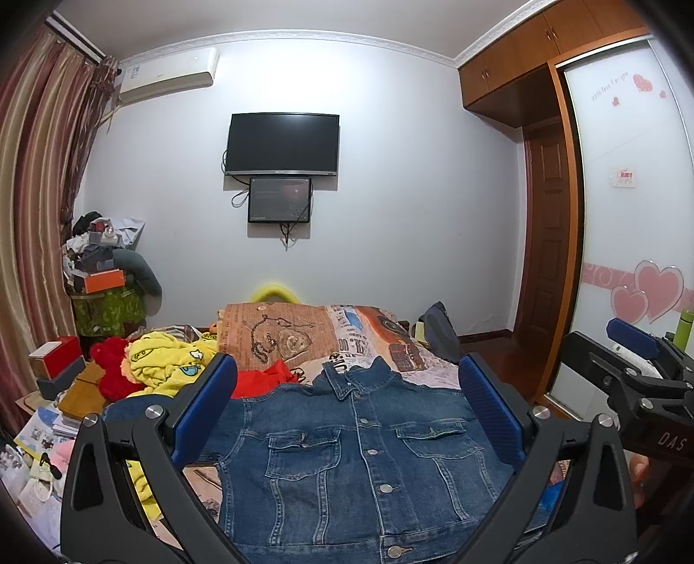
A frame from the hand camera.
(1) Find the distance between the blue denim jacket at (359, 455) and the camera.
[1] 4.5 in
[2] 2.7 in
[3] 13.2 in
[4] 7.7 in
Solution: [3]
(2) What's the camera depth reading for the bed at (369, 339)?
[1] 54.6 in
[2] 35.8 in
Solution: [2]
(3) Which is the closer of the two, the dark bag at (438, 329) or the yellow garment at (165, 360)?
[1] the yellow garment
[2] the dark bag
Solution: [1]
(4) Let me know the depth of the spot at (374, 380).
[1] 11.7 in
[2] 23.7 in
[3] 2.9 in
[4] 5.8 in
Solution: [2]
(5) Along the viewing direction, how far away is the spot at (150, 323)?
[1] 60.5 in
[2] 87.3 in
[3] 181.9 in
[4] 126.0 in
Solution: [1]
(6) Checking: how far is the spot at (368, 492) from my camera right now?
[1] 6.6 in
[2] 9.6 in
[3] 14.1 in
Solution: [2]
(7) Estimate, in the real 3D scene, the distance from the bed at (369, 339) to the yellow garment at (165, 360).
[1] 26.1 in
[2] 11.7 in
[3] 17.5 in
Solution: [1]
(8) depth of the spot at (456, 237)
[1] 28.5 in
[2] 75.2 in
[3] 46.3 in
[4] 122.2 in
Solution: [2]
